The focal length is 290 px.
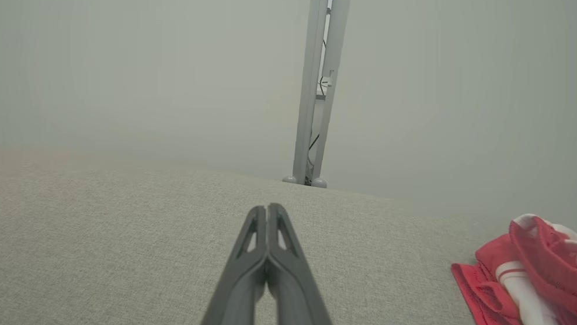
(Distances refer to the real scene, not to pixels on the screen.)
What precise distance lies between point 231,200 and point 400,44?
48.1 centimetres

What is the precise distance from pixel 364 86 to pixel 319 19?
17.2 centimetres

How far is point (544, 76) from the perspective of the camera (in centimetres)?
58.7

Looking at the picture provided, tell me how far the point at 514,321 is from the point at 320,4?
0.591 metres

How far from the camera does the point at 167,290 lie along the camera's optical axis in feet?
0.736

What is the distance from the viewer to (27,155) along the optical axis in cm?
47.1

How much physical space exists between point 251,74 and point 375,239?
0.473 metres

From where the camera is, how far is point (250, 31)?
62.2 cm

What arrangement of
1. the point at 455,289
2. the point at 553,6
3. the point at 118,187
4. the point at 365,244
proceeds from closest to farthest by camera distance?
the point at 455,289, the point at 365,244, the point at 118,187, the point at 553,6

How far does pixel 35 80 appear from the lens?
2.298 feet

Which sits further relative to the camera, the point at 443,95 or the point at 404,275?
the point at 443,95

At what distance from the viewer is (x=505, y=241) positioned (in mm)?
282

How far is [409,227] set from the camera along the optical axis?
360 millimetres

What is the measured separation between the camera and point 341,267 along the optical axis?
0.891ft

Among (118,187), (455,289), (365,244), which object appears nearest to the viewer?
(455,289)

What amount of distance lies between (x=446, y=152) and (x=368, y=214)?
0.398 metres

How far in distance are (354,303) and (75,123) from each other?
0.844m

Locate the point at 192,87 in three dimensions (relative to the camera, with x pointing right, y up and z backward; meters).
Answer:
(-0.232, 0.180, -0.677)

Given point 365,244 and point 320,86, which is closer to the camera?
point 365,244

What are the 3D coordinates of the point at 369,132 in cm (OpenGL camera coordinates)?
(18.5, 6.8, -68.4)

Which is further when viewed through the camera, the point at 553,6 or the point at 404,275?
the point at 553,6

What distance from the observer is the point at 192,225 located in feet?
1.012

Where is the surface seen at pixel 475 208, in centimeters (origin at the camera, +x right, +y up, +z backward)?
(43.6, -10.9, -70.8)
